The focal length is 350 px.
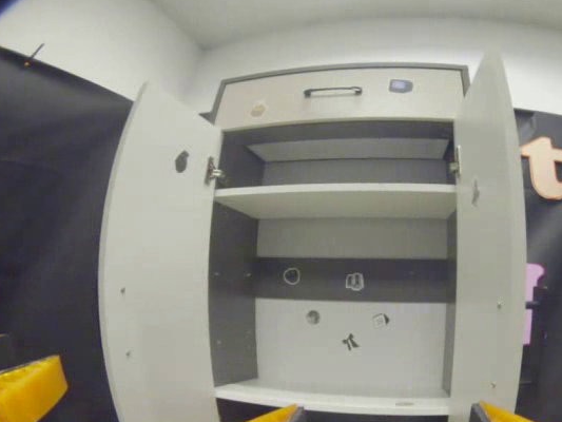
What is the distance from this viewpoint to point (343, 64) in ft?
2.160

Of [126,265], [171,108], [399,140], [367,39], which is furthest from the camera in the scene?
[367,39]

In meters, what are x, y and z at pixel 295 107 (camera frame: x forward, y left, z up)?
(0.652, -0.017, 0.235)

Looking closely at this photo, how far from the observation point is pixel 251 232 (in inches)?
34.15

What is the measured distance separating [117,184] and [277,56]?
203.3cm

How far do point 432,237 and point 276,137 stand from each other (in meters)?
0.461

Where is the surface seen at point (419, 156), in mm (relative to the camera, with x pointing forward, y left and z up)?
(800, -335, 167)

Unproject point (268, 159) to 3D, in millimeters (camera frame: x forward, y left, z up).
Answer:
(920, 39, 158)

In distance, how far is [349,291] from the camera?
80.0 centimetres

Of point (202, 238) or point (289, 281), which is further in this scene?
point (289, 281)

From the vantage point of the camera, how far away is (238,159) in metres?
0.771

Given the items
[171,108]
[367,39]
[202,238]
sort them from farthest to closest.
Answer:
1. [367,39]
2. [202,238]
3. [171,108]

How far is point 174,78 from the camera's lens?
2338mm

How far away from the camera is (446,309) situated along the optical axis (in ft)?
2.282

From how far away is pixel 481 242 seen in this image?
365mm

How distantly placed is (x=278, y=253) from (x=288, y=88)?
47.0 centimetres

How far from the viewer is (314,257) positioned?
0.854m

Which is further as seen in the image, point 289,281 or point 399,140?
point 289,281

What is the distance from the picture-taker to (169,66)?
2272 mm

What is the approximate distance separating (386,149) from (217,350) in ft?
2.065

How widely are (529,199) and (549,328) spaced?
20.30 inches

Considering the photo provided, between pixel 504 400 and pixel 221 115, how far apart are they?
2.388 ft

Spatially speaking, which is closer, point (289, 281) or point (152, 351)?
point (152, 351)
